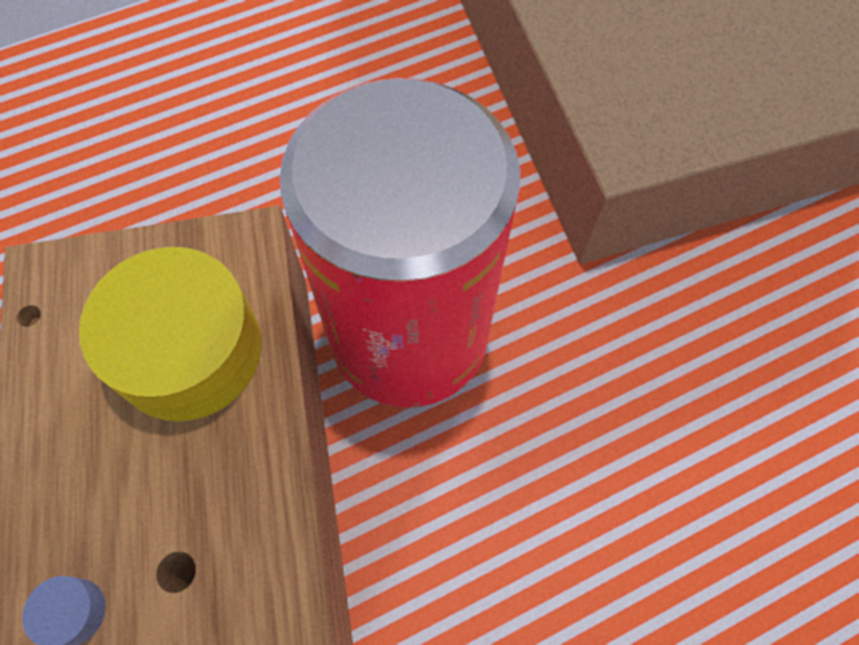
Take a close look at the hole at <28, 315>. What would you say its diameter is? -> 0.8 cm
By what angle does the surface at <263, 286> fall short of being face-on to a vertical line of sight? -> 0 degrees
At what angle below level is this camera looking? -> 67 degrees
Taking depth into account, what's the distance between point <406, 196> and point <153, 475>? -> 11.6 cm
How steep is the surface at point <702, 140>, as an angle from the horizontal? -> 0 degrees
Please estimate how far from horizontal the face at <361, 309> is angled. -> 90 degrees
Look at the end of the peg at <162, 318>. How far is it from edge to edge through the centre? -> 4.8 cm
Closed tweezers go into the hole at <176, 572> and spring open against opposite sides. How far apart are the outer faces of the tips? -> 1.2 cm
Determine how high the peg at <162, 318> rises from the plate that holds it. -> 2.6 cm
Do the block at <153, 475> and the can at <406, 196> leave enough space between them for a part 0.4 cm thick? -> yes
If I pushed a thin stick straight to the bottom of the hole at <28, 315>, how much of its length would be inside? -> 0.8 cm
